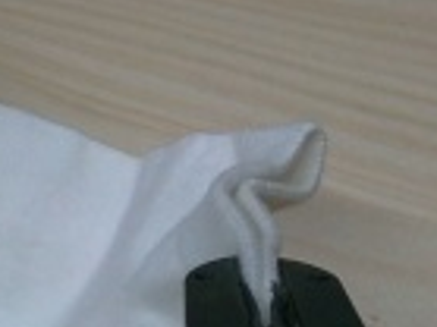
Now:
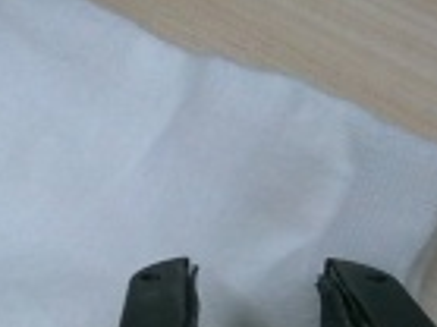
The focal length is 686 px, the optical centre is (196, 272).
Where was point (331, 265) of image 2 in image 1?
on the gripper
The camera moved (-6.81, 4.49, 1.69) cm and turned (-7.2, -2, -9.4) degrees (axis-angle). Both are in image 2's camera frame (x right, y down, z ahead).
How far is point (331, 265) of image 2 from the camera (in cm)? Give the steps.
Match in image 1: it moves with the camera, so can't triangulate
Estimated depth ≈ 9.3 cm
